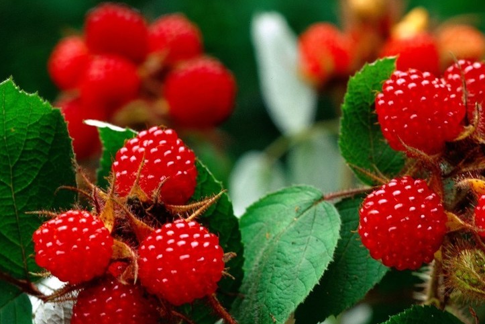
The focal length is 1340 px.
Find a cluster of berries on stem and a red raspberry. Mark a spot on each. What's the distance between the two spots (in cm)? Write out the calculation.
Cluster of berries on stem: pixel (135, 251), depth ≈ 21.3 cm
Red raspberry: pixel (402, 222), depth ≈ 20.9 cm
Gap across the image ≈ 4.3 cm
Depth gap = 21.3 - 20.9 = 0.4 cm
Straight-line distance = sqrt(gap across the image^2 + depth gap^2) = sqrt(4.3^2 + 0.4^2) = 4.3 cm
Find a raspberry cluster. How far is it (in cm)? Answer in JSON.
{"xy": [481, 192], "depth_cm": 21.5}
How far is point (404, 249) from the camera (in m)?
0.211
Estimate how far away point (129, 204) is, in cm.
21.8
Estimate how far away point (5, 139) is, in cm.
22.4
